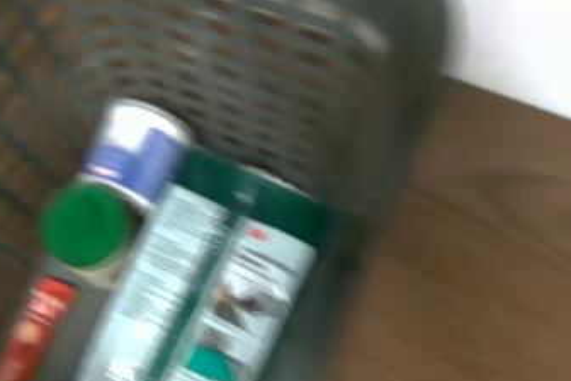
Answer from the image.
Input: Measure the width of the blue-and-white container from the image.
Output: Approx. 7.5 centimetres.
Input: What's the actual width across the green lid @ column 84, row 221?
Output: Approx. 7.0 centimetres.
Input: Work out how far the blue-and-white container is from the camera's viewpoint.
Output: Approx. 46.5 centimetres.
